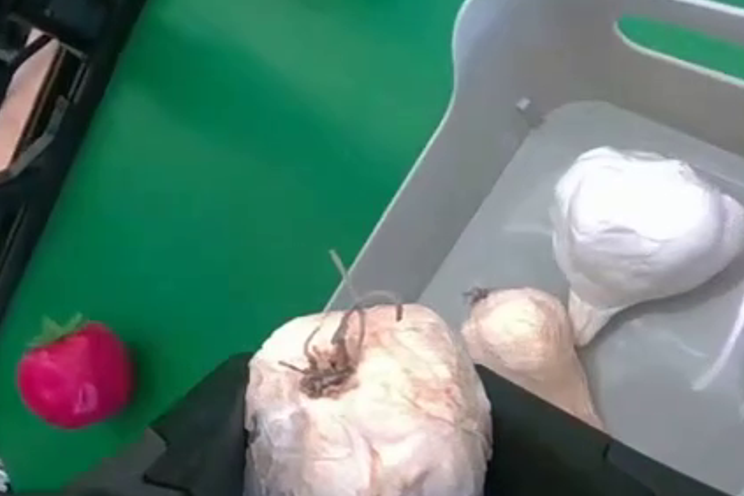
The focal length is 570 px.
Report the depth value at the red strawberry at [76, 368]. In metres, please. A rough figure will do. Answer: I'd say 0.34 metres.
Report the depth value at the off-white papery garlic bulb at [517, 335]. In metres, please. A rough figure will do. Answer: I'd say 0.20 metres.
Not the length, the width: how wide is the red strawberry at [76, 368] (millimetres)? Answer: roughly 66 millimetres
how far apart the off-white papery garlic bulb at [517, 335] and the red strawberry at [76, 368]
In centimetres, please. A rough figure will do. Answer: Close to 26 centimetres.
